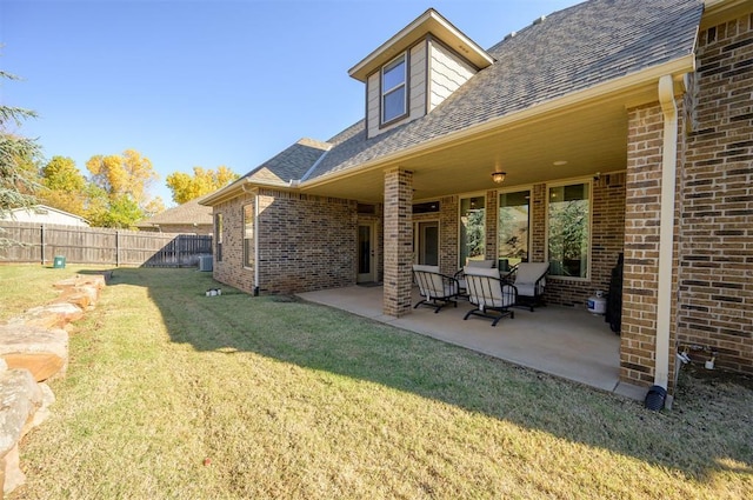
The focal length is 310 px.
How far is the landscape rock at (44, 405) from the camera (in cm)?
267.8
